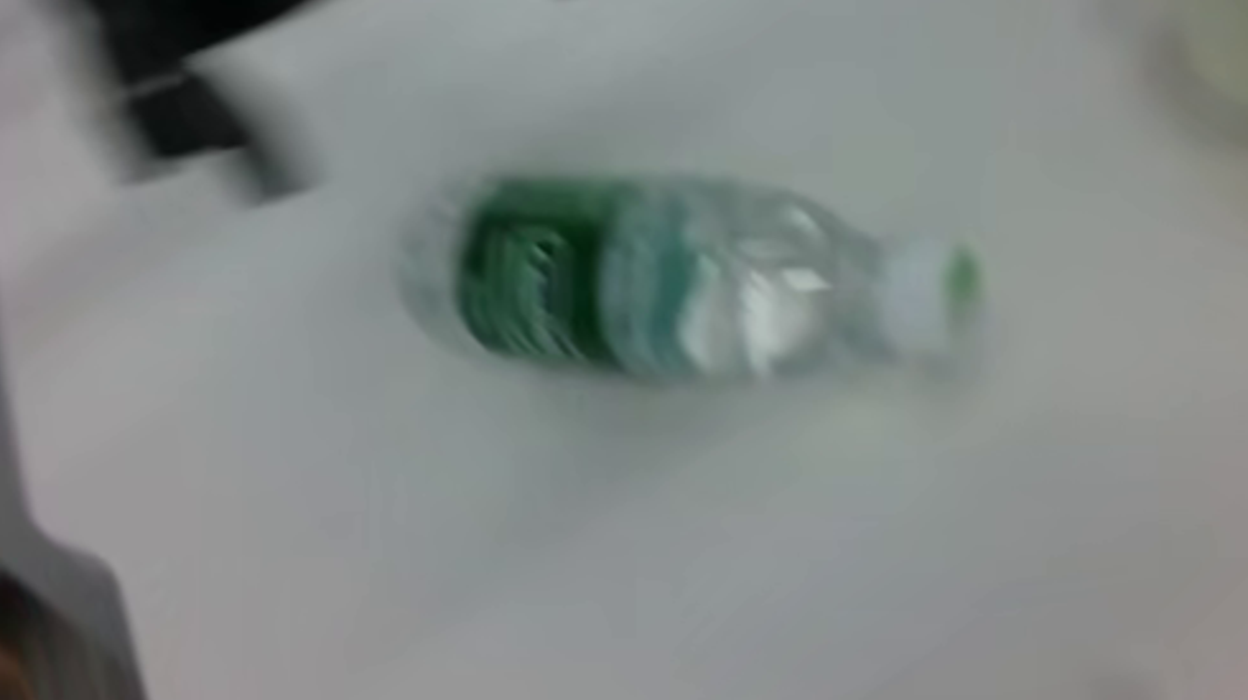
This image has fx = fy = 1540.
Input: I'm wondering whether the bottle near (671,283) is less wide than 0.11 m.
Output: yes
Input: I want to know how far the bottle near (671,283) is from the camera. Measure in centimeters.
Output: 42.8 cm
